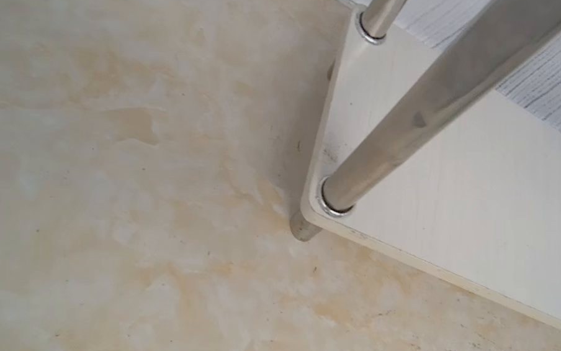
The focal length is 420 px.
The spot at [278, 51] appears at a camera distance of 16.1 inches.
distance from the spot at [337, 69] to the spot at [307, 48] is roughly 3.5 inches
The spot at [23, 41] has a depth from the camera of 12.9 inches.
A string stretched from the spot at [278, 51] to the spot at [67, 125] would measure 7.5 inches.
